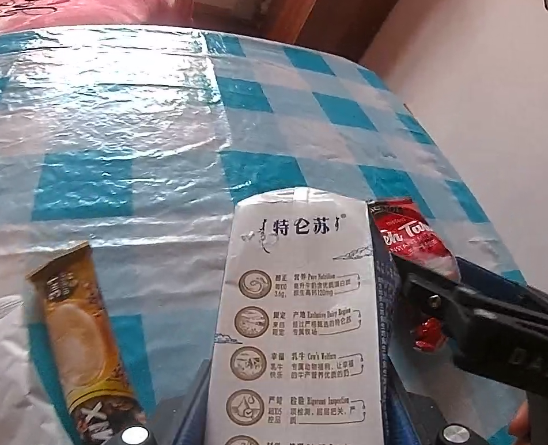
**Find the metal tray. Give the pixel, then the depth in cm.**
metal tray not visible

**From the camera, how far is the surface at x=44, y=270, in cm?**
about 12.8 centimeters

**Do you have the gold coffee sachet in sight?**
yep

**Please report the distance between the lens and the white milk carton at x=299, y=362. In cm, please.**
about 9.5 centimeters

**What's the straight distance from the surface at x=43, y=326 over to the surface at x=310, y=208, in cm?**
about 12.2 centimeters

